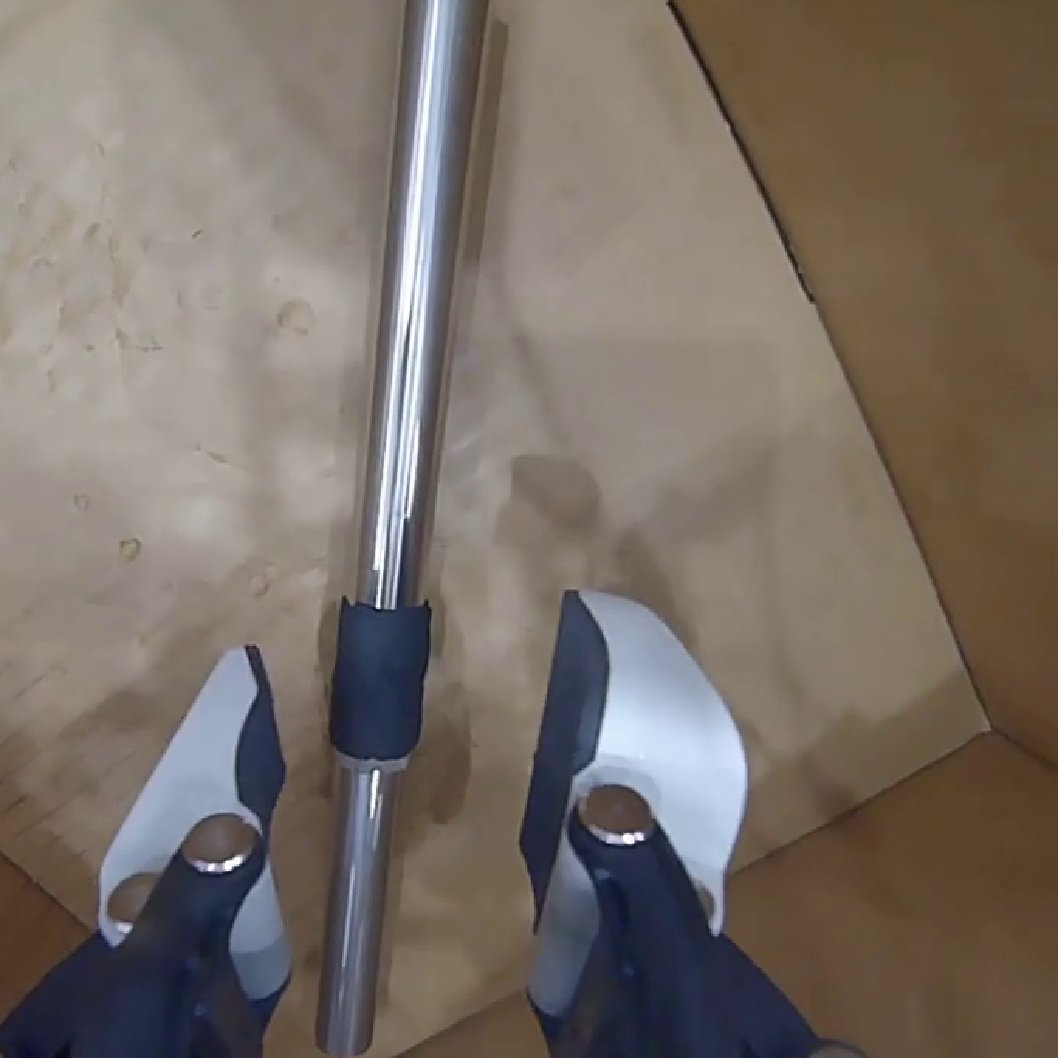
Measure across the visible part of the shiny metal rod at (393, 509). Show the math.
Actual span ≈ 1.5 cm
Opposite edges: (356, 506), (432, 514)
Span in pixels = √((432 - 356)² + (514 - 506)²) = 76 px
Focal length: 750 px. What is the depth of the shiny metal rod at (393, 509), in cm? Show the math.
Distance from the camera = focal length · actual span / span in pixels = 750 · 1.5 / 76 = 14.8 cm
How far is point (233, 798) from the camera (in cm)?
9.5
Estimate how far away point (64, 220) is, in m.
0.142
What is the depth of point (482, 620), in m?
0.175
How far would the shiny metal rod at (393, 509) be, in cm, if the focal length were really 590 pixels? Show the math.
Distance from the camera = focal length · actual span / span in pixels = 590 · 1.5 / 76 = 11.6 cm
